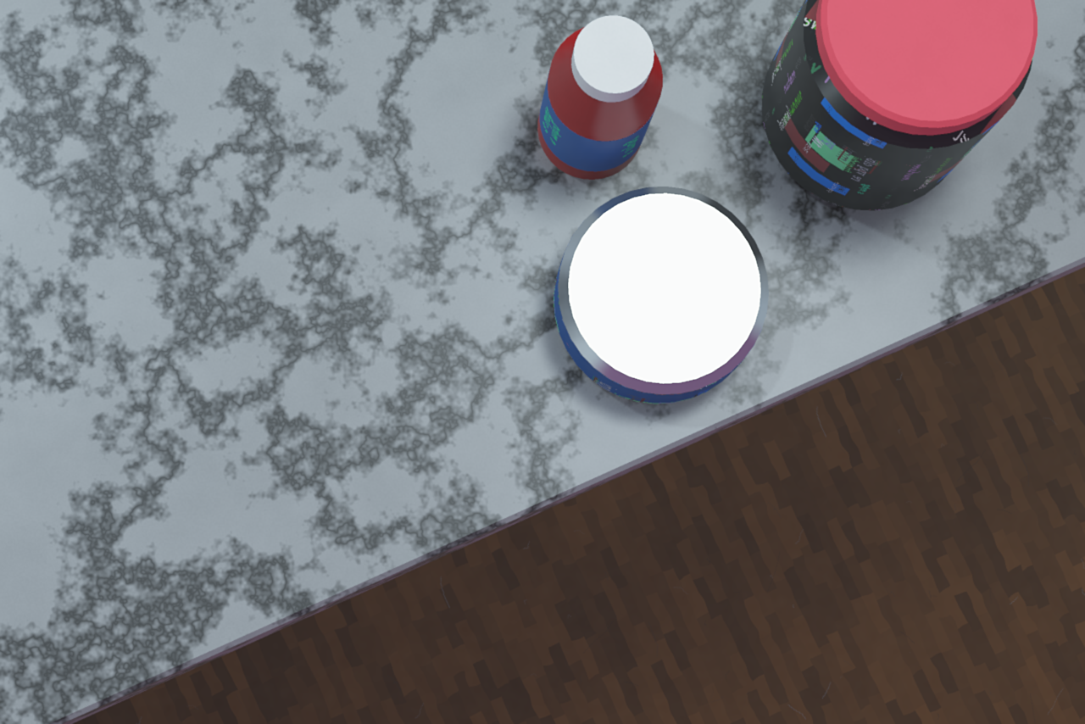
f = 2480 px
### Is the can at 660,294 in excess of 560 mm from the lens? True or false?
True

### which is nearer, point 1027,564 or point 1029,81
The nearer one is point 1029,81.

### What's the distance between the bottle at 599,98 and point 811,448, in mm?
They're about 901 mm apart.

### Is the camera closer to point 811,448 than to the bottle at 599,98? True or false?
False

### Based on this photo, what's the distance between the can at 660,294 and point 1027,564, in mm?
Roughly 883 mm in a straight line.

